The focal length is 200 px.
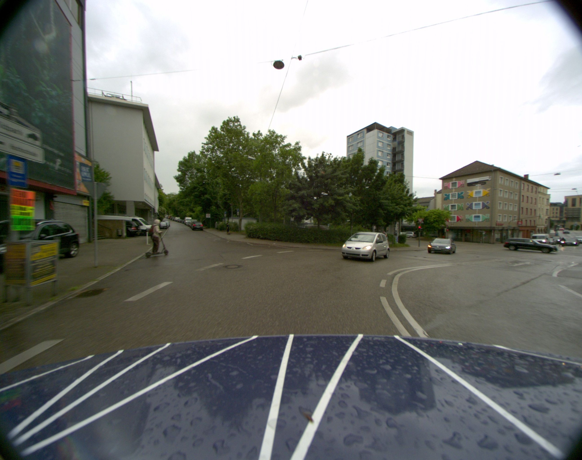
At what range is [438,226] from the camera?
4722cm

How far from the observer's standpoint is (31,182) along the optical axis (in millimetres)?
9171

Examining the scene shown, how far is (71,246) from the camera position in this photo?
31.4 ft

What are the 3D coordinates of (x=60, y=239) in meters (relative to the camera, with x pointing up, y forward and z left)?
(-0.33, 8.78, 9.93)

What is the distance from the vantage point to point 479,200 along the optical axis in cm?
4606

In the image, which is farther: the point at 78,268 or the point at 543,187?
the point at 543,187

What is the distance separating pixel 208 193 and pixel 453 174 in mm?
57537

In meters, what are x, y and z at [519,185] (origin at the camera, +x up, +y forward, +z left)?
(11.44, 50.58, -56.38)

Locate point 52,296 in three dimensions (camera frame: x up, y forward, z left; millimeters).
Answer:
(-1476, 4735, 5552)

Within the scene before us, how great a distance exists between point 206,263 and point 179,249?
6179mm

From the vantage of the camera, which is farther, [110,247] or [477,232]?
[477,232]

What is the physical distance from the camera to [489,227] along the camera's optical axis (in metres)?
43.2

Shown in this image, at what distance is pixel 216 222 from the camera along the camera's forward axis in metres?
46.2

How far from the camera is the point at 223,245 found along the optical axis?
16208 mm

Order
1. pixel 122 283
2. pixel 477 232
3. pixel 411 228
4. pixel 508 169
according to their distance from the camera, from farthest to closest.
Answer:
1. pixel 411 228
2. pixel 477 232
3. pixel 508 169
4. pixel 122 283

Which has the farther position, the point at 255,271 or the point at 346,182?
the point at 346,182

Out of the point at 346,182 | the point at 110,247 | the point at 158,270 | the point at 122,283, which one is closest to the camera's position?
the point at 122,283

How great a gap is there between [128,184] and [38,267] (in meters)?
25.2

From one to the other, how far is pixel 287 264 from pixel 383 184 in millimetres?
17445

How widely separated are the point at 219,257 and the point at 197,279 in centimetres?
428

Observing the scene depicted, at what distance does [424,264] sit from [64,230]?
1793 centimetres

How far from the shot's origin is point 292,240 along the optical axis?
19.4m

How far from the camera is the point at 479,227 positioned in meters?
46.1
